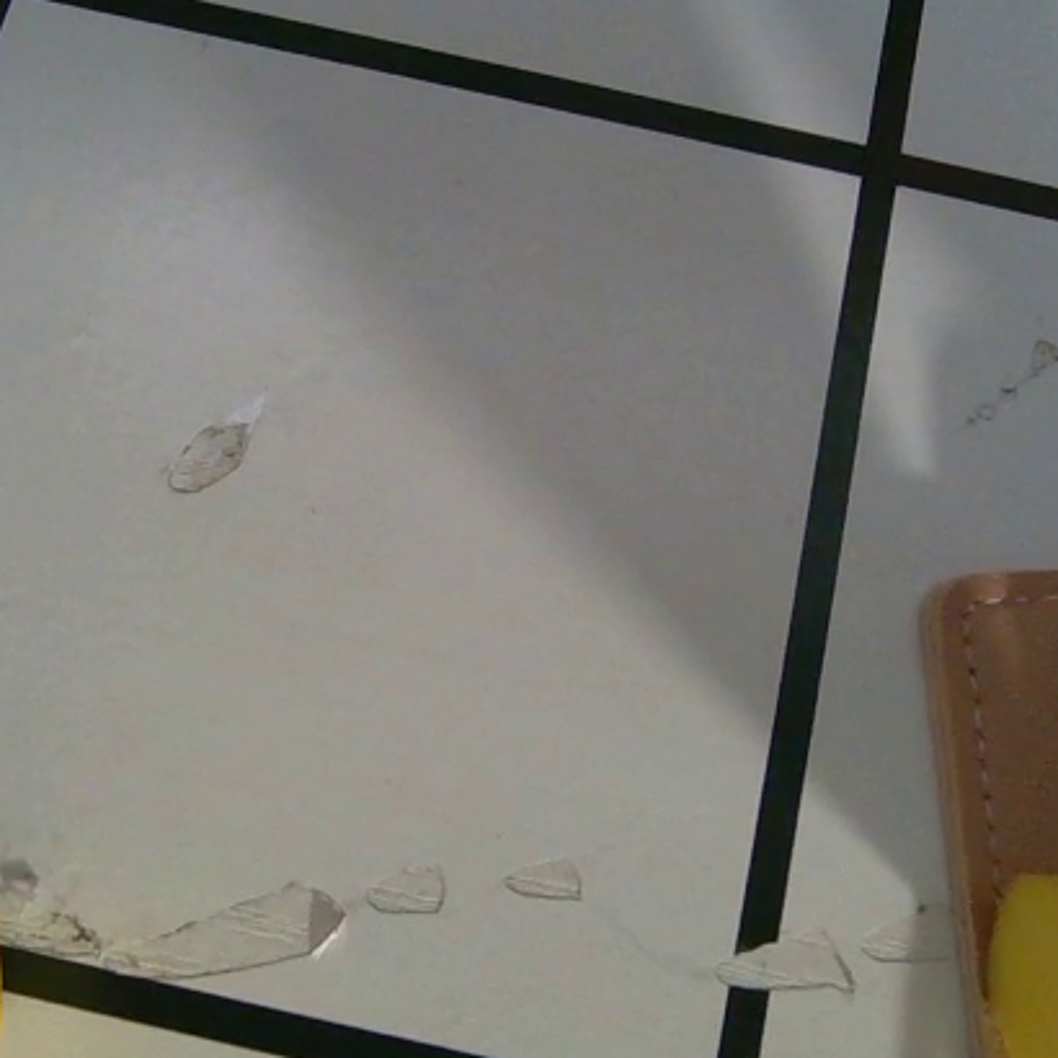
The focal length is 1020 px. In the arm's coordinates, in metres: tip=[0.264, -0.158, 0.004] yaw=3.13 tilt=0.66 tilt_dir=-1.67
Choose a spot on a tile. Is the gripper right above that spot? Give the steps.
Tile: at (739, 21)
Going straight down, the gripper lands at: (486, 923)
Error right in the picture ≈ 0.029 m
Error up in the picture ≈ 0.096 m
Picture right, in the arm's axes = (cos(yaw), sin(yaw)) = (cos(3.13), sin(3.13)) = (-1.000, 0.012)
Picture up, in the arm's axes = (-sin(yaw), cos(yaw)) = (-0.012, -1.000)
Move = error right × picture right + error up × picture up = 0.029 × (-1.000, 0.012) + 0.096 × (-0.012, -1.000) = (-0.030, -0.096) m
New position = tip + move = (0.264, -0.158) + (-0.030, -0.096) = (0.234, -0.254) m
Length of the move = √((-0.030)² + (-0.096)²) = 0.101 m
Lined up (within 0.02 m)? 0.101 ≥ 0.02, so no
